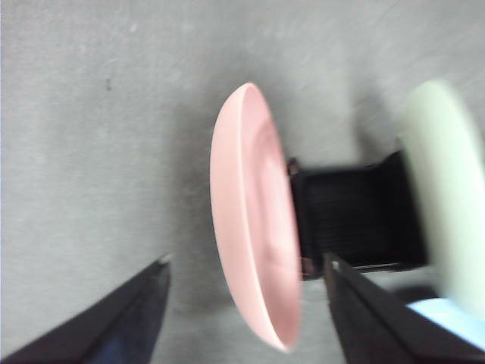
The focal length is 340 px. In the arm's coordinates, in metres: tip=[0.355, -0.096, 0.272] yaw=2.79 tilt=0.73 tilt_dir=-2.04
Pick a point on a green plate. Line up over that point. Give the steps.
Green plate: pixel (447, 197)
Spot straight below the gripper: (236, 284)
Gap right in the image ~ 0.127 m
Gap up in the image ~ 0.050 m
Image right, in the arm's axes = (cos(yaw), sin(yaw)) = (cos(2.79), sin(2.79)) = (-0.939, 0.344)
Image up, in the arm's axes = (-sin(yaw), cos(yaw)) = (-0.344, -0.939)
Move = gap right * image right + gap up * image up = 0.127 * (-0.939, 0.344) + 0.050 * (-0.344, -0.939) = (-0.136, -0.003) m
Target = tip + move = (0.355, -0.096) + (-0.136, -0.003) = (0.219, -0.099) m
Distance to move = sqrt((-0.136)**2 + (-0.003)**2) = 0.136 m
Lined up before the move (within 0.02 m)? 0.136 >= 0.02, so no
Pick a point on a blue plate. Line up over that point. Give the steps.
Blue plate: pixel (455, 318)
Spot straight below the gripper: (236, 284)
Gap right in the image ~ 0.232 m
Gap up in the image ~ -0.020 m
Image right, in the arm's axes = (cos(yaw), sin(yaw)) = (cos(2.79), sin(2.79)) = (-0.939, 0.344)
Image up, in the arm's axes = (-sin(yaw), cos(yaw)) = (-0.344, -0.939)
Move = gap right * image right + gap up * image up = 0.232 * (-0.939, 0.344) + (-0.020) * (-0.344, -0.939) = (-0.211, 0.099) m
Target = tip + move = (0.355, -0.096) + (-0.211, 0.099) = (0.144, 0.003) m
Distance to move = sqrt((-0.211)**2 + 0.099**2) = 0.233 m
Lined up before the move (within 0.02 m)? 0.233 >= 0.02, so no
